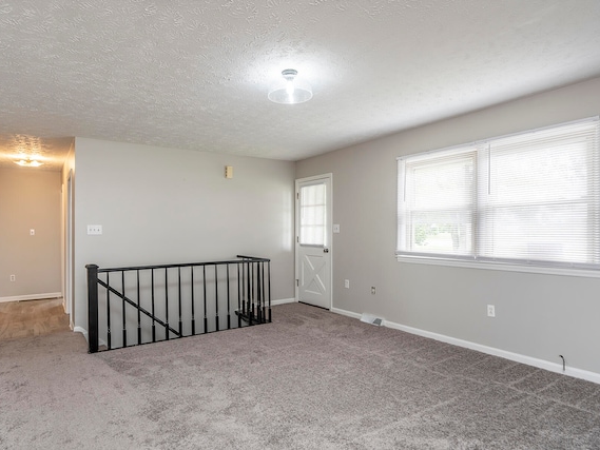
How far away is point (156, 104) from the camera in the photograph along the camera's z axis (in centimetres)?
344

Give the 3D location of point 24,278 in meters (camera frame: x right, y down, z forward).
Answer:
(-5.17, 1.01, 6.81)

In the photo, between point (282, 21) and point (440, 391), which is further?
point (440, 391)

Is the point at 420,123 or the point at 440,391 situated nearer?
the point at 440,391

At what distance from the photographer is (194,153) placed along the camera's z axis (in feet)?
18.0

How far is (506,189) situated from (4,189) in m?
7.99

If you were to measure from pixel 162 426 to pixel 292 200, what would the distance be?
456cm

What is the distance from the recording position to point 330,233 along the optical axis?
579cm

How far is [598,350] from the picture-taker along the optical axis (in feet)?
9.98

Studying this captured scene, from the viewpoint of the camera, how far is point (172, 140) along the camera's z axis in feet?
15.9

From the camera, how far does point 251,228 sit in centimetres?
604

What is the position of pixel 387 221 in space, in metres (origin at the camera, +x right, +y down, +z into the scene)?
(1.13, -0.04, 4.83)

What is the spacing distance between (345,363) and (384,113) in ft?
8.20

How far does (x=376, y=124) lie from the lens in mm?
4263

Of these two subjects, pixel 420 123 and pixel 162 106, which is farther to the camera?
pixel 420 123

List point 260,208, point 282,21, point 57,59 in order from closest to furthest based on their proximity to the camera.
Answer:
1. point 282,21
2. point 57,59
3. point 260,208

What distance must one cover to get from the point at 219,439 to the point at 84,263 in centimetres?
337

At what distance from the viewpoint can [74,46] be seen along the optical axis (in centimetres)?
231

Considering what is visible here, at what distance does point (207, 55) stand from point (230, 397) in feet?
8.02

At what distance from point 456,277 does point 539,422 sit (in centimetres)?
175

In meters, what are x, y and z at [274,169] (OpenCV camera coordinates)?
(-0.43, -0.95, 6.31)

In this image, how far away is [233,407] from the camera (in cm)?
259

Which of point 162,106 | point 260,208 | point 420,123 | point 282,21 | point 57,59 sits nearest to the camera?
point 282,21
